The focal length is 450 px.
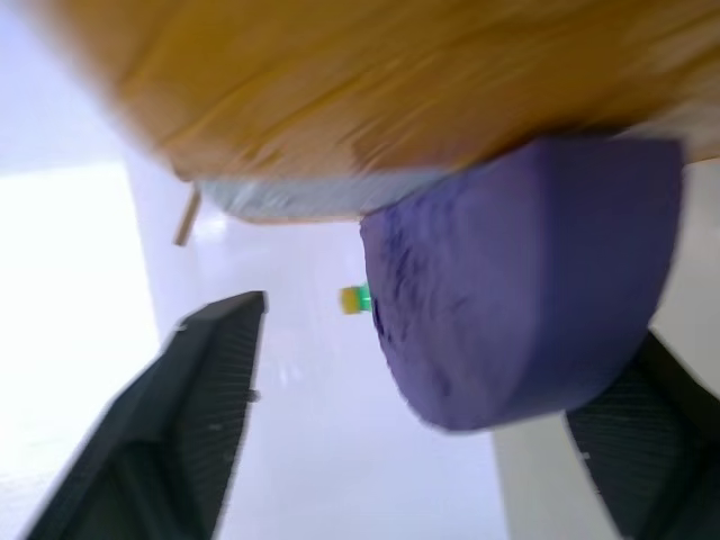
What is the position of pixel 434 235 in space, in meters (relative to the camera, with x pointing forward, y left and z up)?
(0.075, -0.013, 0.006)

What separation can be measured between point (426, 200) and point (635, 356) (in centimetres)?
4.2

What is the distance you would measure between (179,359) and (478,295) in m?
0.048

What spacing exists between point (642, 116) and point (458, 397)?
2.02 inches

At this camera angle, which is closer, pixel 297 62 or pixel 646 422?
pixel 297 62

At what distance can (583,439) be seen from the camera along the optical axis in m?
0.080

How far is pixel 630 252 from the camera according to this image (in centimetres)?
5.7

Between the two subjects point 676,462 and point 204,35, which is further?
point 676,462

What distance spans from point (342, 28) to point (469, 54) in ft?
0.052

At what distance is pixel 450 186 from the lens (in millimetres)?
70

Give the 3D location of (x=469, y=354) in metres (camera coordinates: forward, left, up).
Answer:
(0.072, -0.018, -0.014)

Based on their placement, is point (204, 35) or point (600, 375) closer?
point (204, 35)

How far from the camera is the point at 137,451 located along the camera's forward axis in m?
0.061

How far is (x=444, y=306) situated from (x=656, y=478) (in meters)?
0.043

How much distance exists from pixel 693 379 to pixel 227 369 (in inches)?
2.97

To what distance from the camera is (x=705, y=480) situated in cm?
6.2

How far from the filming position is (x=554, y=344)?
0.060 metres

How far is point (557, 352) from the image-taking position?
0.061m

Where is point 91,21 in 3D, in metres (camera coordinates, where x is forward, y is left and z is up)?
(0.043, 0.027, 0.025)

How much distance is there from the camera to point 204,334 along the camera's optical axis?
0.075 meters

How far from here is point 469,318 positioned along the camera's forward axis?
70 millimetres
